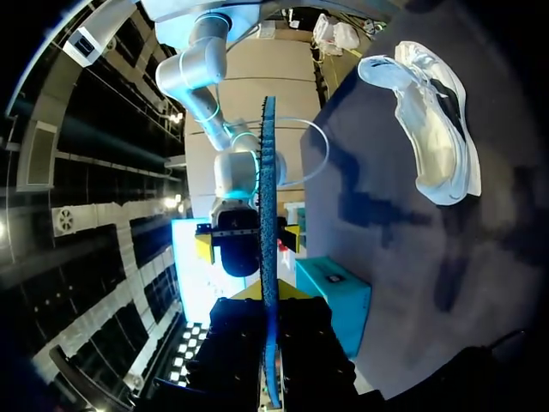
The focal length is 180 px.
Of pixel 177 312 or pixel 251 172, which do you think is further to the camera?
pixel 177 312

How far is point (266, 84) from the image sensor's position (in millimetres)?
2030

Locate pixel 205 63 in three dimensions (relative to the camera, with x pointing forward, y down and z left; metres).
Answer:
(0.306, -0.353, 0.162)

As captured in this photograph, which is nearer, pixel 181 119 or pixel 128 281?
pixel 128 281

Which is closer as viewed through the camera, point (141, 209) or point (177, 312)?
point (141, 209)

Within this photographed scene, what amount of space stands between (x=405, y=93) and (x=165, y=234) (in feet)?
22.53

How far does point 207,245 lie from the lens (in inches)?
6.34

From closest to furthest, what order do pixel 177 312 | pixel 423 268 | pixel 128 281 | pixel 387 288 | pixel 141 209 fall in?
pixel 423 268
pixel 387 288
pixel 128 281
pixel 141 209
pixel 177 312

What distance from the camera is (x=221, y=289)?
1.48 metres

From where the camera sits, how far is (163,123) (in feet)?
16.65

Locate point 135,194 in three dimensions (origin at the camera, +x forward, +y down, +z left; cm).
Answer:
(417.6, -46.2, 402.6)

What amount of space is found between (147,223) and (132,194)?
3.548 feet

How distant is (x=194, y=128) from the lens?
1957 millimetres

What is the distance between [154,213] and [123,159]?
83.30 inches

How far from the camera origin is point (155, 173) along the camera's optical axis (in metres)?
5.03

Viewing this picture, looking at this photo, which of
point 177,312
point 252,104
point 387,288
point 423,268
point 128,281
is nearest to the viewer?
point 423,268

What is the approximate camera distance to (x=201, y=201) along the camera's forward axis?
87.38 inches

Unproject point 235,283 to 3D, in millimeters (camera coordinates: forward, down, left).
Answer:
(1500, 653, 333)

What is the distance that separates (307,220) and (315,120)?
543mm

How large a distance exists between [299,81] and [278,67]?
0.38 metres

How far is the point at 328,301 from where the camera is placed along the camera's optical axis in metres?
0.40

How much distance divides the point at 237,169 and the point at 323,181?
0.47m

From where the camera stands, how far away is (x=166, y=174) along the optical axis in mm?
5625
